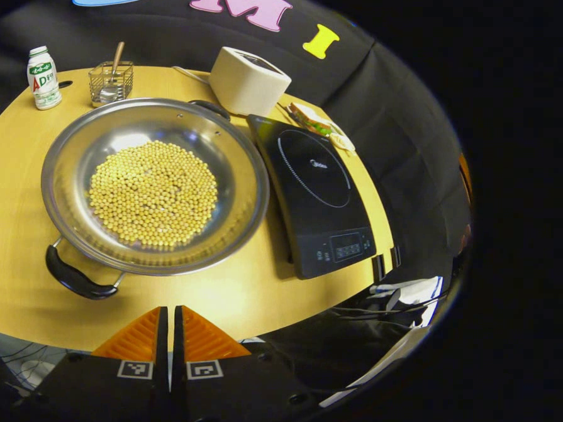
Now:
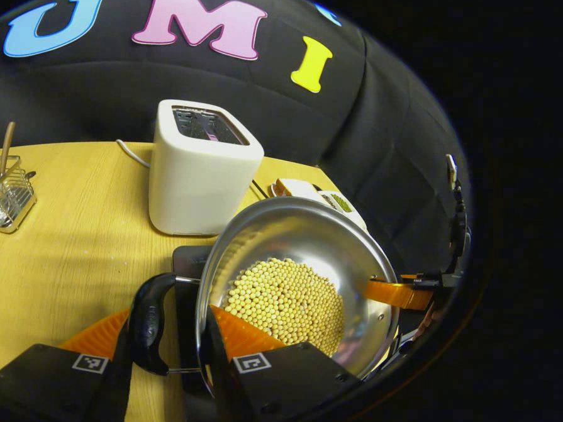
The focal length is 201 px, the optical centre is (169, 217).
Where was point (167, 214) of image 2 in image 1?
[236, 102]
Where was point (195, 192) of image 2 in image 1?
[257, 92]
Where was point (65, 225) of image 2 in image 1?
hidden
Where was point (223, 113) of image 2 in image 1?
[260, 59]
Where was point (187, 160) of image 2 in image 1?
[258, 76]
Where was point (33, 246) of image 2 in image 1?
hidden
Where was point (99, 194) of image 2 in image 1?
[180, 94]
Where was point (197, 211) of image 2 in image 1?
[255, 103]
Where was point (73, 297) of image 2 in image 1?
hidden
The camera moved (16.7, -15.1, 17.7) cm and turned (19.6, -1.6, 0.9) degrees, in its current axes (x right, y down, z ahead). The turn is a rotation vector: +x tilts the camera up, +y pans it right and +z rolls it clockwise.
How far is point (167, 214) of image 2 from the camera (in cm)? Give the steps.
Same point in image 1: (236, 102)
Lens distortion: too large to triangulate
Estimated depth ≈ 26.7 cm
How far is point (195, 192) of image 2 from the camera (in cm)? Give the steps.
Same point in image 1: (257, 92)
Lens distortion: too large to triangulate
Estimated depth ≈ 23.0 cm
